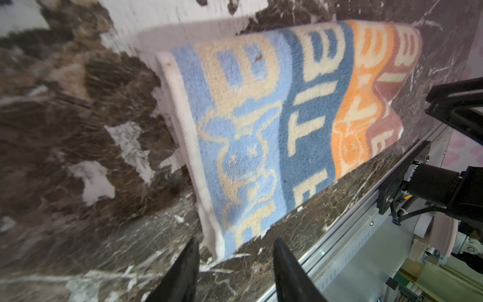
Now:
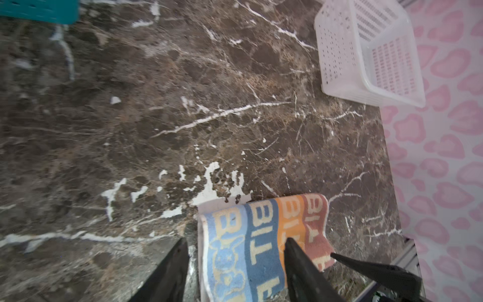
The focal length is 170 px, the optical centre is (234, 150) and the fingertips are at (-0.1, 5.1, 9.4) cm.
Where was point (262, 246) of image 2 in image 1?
[308, 123]
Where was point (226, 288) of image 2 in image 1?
[247, 205]
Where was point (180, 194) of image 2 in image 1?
out of view
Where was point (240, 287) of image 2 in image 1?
[267, 195]
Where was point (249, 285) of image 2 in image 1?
[281, 189]
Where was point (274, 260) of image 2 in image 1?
[323, 146]
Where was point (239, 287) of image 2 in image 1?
[267, 194]
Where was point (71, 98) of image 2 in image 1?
out of view
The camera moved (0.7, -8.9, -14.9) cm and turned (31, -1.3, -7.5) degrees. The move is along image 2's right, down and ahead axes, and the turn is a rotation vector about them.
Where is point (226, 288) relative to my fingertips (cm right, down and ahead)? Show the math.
Match in image 1: (247, 205)
Lens distortion: small, but non-square pixels can throw off triangulation
Estimated depth ≈ 23.0 cm
Right of the camera ≈ -1.0 cm
Down from the camera ≈ 17.6 cm
Offset = (right, down, depth) - fingertips = (-1.0, 17.6, 23.0) - (-0.1, 5.1, 9.4) = (-0.9, 12.5, 13.6) cm
Between the fingers? no
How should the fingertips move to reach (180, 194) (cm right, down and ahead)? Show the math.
Match in image 1: out of view, so can't triangulate
Estimated depth ≈ 23.3 cm
Right of the camera ≈ -7.4 cm
Down from the camera ≈ 5.6 cm
Offset = (right, down, depth) - fingertips = (-7.4, 5.6, 23.3) - (-0.1, 5.1, 9.4) = (-7.3, 0.5, 13.9) cm
Between the fingers? no
